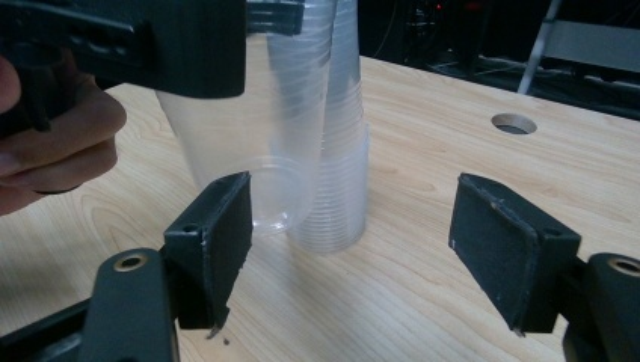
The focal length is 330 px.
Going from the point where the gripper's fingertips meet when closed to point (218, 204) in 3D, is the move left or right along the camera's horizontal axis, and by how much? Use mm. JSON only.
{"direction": "left", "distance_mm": 33}

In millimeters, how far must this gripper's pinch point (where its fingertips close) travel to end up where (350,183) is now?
113

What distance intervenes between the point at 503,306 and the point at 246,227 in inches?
2.65

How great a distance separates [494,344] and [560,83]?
200.4 cm

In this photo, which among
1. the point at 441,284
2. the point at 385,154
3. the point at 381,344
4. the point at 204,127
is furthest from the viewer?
the point at 385,154

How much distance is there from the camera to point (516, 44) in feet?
6.036

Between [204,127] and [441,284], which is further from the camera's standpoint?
[441,284]

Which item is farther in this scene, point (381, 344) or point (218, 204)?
point (381, 344)

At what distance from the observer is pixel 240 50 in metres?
0.074

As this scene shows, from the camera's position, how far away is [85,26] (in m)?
0.068

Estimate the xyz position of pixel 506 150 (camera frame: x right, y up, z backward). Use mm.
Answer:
(204, 33, -357)

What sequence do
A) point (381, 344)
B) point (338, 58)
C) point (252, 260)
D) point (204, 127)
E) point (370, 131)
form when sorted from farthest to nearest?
point (370, 131), point (252, 260), point (381, 344), point (338, 58), point (204, 127)

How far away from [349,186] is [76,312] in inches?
7.03

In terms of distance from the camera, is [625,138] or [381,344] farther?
[625,138]

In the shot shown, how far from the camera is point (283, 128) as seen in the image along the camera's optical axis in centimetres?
10.9

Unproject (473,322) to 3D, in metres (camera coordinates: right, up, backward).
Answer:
(0.102, -0.094, -0.216)

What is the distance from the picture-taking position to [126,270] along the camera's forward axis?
0.200ft

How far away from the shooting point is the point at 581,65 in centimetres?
172.1

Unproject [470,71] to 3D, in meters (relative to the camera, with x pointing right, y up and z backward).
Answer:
(0.815, 0.590, -1.767)

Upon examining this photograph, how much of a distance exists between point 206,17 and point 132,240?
27.3cm

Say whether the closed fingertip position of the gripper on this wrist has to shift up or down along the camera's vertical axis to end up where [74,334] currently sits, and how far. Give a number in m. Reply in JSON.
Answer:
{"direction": "down", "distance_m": 0.022}

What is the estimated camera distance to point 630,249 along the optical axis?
253mm

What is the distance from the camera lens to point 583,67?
1.728 metres

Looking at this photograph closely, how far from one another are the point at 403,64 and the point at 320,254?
1683 millimetres

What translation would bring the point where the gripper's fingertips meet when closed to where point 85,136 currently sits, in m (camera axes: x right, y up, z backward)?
(-0.116, 0.027, -0.037)

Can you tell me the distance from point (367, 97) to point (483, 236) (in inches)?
15.96

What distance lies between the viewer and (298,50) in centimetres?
9.3
